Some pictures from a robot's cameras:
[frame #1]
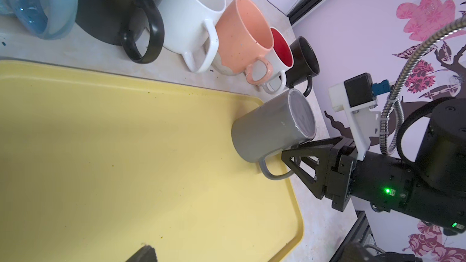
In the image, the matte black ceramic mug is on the right.
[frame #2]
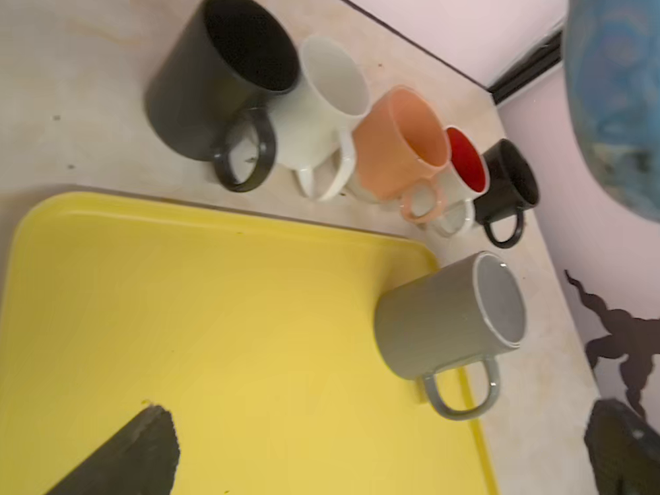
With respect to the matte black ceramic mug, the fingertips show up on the right side of the frame.
